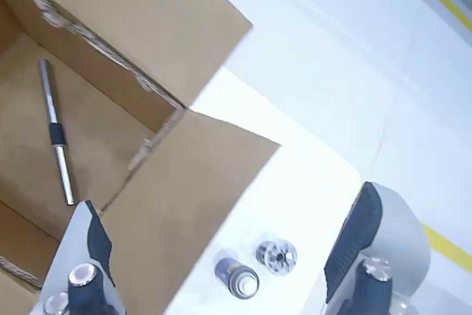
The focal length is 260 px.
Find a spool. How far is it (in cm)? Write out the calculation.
Location: (276, 257)
Edge pixels: (266, 268), (288, 241)
Size in pixels = sqrt((288 - 266)**2 + (268 - 241)**2) = 35 px
Real size ~ 5.4 cm
Distance = focal length * real size / size in pixels = 260 * 5.4 / 35 = 40.1 cm
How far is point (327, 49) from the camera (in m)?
1.282
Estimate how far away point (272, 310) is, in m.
0.451
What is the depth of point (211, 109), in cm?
46.6
